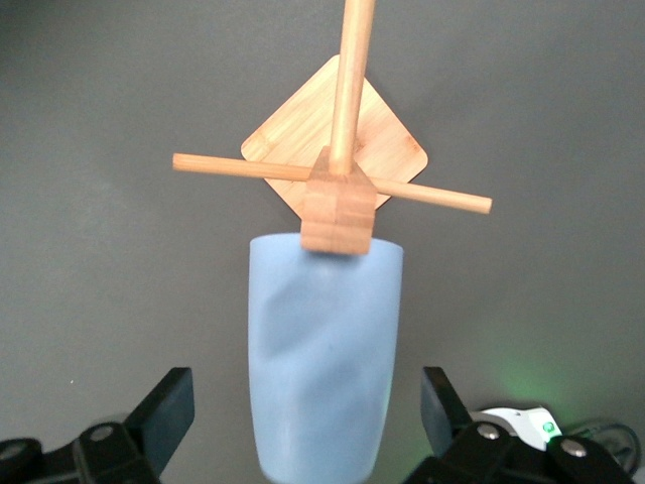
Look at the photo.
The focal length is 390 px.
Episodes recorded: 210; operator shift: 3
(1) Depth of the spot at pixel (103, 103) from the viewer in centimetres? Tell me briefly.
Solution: 44.5 cm.
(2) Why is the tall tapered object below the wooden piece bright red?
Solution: It's light blue, not red.
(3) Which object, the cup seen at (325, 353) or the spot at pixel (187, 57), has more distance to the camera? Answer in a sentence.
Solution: My answer is the spot at pixel (187, 57).
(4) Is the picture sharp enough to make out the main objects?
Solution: Yes, the main objects are reasonably clear, though the image looks a little soft.
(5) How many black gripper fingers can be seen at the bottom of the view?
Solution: There are two black gripper fingers.
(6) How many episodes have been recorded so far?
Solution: 210 episodes have been recorded so far.
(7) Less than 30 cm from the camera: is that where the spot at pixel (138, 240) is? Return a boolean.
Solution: False
